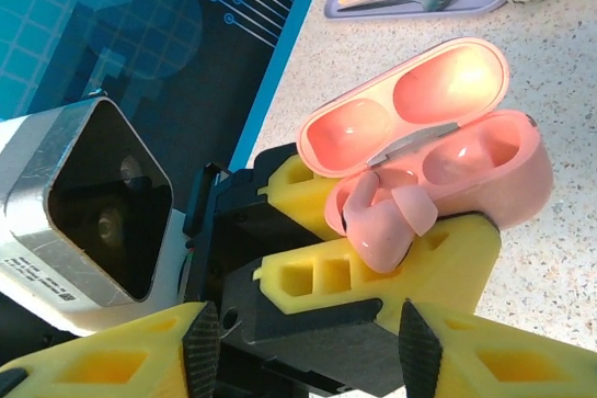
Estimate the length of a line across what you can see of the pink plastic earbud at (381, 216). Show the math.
Physical size ≈ 2.0 cm
Opposite edges: (355, 248), (409, 185)
Size in the image = sqrt((409 - 355)^2 + (248 - 185)^2) = 83 px
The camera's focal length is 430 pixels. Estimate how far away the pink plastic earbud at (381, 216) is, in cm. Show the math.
Distance = focal length * physical size / size in the image = 430 * 2.0 / 83 = 10.4 cm
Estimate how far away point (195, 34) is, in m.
0.681
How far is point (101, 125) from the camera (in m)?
0.106
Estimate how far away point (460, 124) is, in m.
0.114
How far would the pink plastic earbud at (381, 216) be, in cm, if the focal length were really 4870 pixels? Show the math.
Distance = focal length * physical size / size in the image = 4870 * 2.0 / 83 = 117.3 cm
